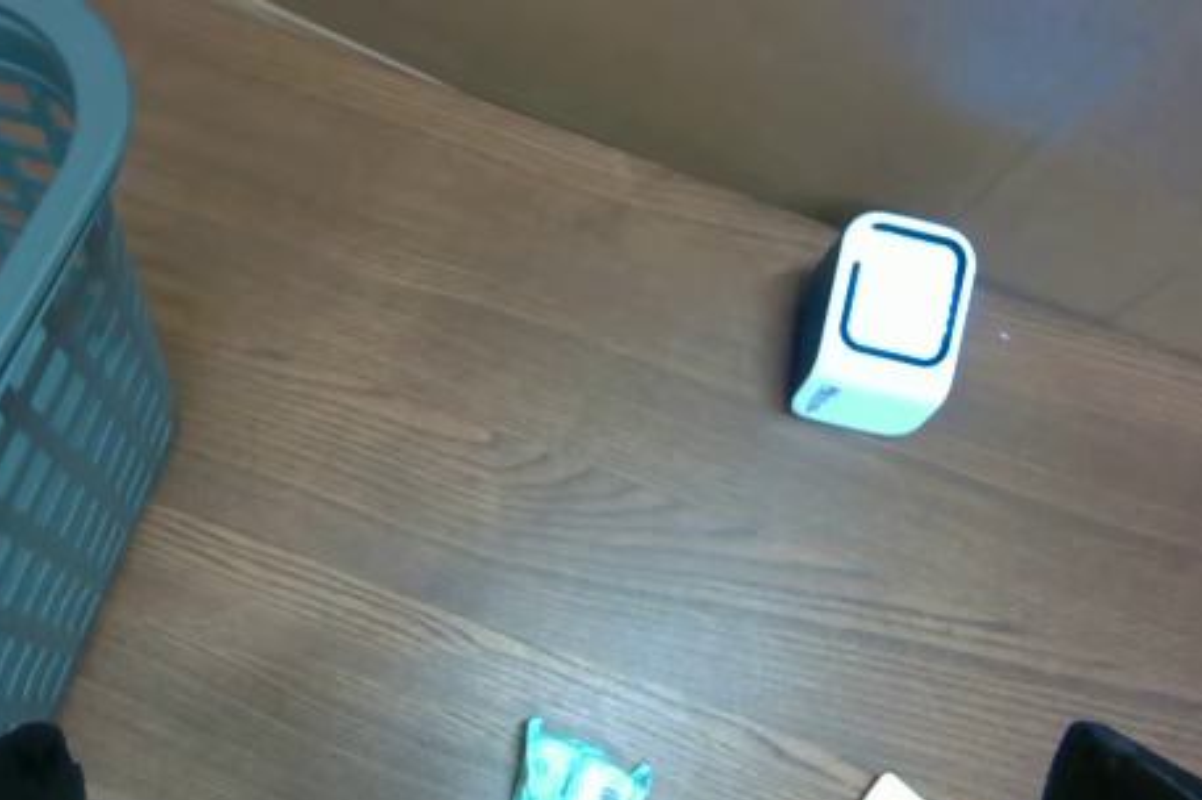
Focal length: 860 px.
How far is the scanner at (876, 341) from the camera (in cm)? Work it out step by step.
Real span ~ 13.9 cm
Endpoints: (859, 429), (901, 218)
Span in pixels = sqrt((901 - 859)**2 + (429 - 218)**2) = 215 px
Distance = focal length * real span / span in pixels = 860 * 13.9 / 215 = 55.6 cm
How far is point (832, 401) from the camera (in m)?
0.569
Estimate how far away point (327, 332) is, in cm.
58.1
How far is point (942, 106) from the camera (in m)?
0.533
